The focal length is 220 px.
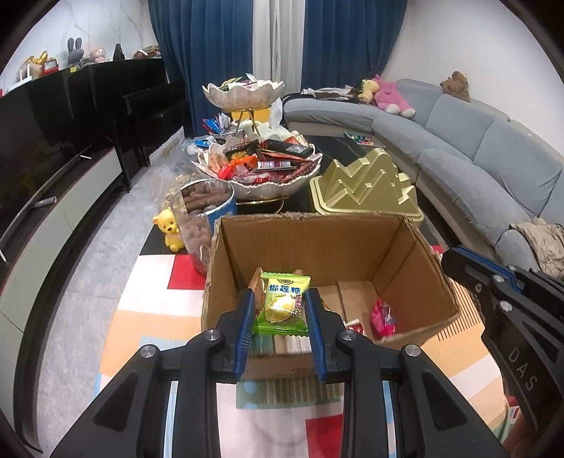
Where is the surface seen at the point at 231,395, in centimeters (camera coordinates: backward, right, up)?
(-22.0, -6.2, -19.9)

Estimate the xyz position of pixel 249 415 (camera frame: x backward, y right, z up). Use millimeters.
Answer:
(-201, -37, -218)

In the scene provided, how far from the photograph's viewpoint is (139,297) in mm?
315

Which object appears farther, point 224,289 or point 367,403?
point 224,289

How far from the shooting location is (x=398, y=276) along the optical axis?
26.3 cm

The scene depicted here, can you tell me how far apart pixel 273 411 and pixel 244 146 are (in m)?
0.530

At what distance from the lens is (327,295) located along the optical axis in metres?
0.324

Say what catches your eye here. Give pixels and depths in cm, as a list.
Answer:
- pink wrapped sweet (384, 315): 25.4 cm
- green durian candy packet (282, 304): 11.1 cm
- open cardboard box (416, 254): 22.5 cm

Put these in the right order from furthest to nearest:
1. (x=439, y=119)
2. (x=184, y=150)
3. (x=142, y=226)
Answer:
1. (x=439, y=119)
2. (x=142, y=226)
3. (x=184, y=150)

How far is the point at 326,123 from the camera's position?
1575 millimetres

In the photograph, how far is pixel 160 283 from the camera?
1.117ft

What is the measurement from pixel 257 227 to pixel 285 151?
29.3 cm

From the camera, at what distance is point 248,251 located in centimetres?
26.7

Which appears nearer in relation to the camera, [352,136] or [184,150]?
[184,150]

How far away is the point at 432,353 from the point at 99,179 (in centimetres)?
166.3

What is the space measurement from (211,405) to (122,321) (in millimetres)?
349

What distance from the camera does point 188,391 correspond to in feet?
0.161

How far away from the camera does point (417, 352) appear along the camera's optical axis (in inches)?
2.37
